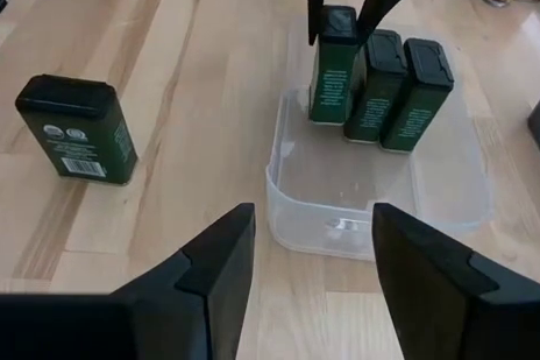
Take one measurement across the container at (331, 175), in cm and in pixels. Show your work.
Physical size ≈ 19.4 cm
Edge pixels: (275, 133), (483, 168)
Size in pixels = √((483 − 275)² + (168 − 133)²) = 211 px
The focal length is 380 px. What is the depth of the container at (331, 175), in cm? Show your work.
Depth = focal length × physical size / size in pixels = 380 × 19.4 / 211 = 34.9 cm
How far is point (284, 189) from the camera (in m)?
0.31
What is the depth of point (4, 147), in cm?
30.9
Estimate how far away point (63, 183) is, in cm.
29.5
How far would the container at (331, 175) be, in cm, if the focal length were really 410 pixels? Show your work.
Depth = focal length × physical size / size in pixels = 410 × 19.4 / 211 = 37.7 cm
